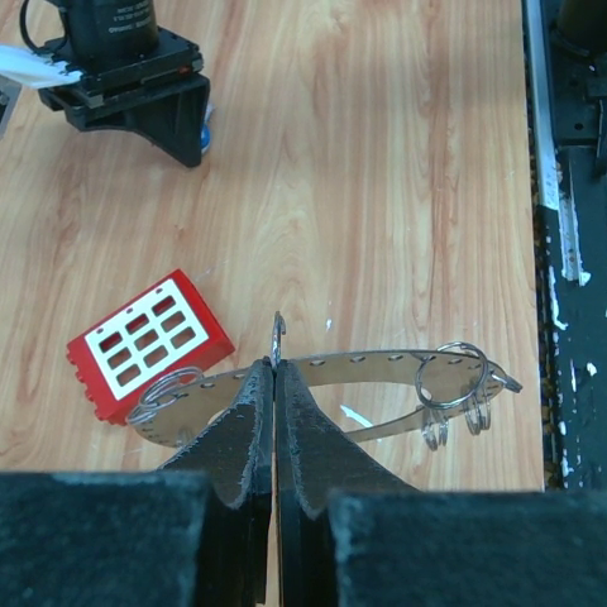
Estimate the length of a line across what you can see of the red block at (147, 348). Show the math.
Real span ≈ 9.7 cm
Edges: (86, 389), (207, 309)
Span in pixels = √((207 − 86)² + (389 − 309)²) = 145 px
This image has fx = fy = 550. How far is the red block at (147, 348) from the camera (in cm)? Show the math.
Distance from the camera = focal length × real span / span in pixels = 550 × 9.7 / 145 = 36.8 cm
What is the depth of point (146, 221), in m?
0.443
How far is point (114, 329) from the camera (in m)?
0.376
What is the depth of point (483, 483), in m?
0.330
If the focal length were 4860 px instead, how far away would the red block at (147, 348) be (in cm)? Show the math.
Distance from the camera = focal length × real span / span in pixels = 4860 × 9.7 / 145 = 325.1 cm
